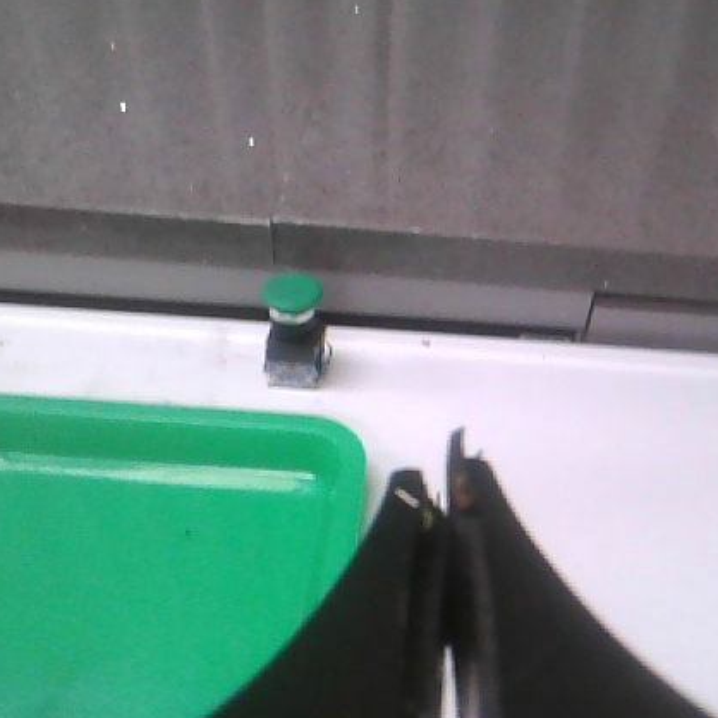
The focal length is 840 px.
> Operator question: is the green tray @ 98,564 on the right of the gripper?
no
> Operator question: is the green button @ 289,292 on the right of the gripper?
no
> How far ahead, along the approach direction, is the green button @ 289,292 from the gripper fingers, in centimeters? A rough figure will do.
40 cm
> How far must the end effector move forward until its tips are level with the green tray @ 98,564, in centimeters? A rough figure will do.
27 cm
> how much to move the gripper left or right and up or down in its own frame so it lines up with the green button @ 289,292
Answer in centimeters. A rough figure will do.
left: 9 cm, down: 11 cm
